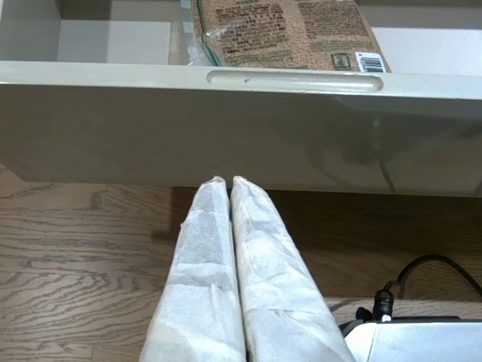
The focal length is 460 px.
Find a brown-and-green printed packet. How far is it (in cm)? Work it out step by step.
Location: (280, 26)
Opposite edges: (193, 21), (363, 16)
Span in pixels = sqrt((363 - 193)^2 + (21 - 16)^2) = 170 px
Physical span: about 18.7 cm
Depth = focal length * physical span / span in pixels = 460 * 18.7 / 170 = 50.6 cm
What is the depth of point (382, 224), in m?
0.928
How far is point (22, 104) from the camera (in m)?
0.356
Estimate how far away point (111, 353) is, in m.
0.871
